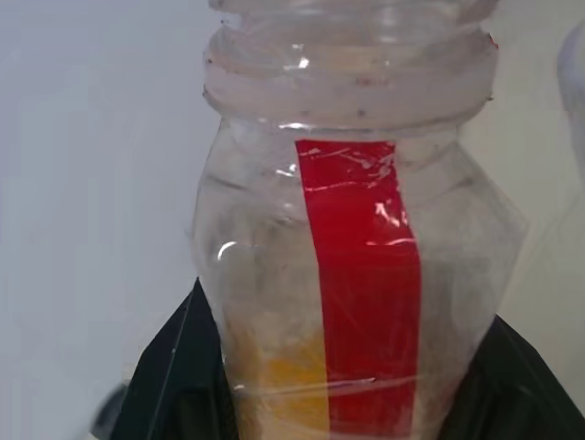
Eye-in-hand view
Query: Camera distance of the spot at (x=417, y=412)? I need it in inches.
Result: 2.5 in.
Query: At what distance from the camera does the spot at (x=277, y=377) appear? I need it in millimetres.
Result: 60 mm.
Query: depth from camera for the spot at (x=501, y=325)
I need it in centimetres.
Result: 7.3 cm.
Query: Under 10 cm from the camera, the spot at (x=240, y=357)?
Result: Yes.
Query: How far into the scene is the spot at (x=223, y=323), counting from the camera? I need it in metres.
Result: 0.061 m.
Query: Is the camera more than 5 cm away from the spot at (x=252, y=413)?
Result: Yes.
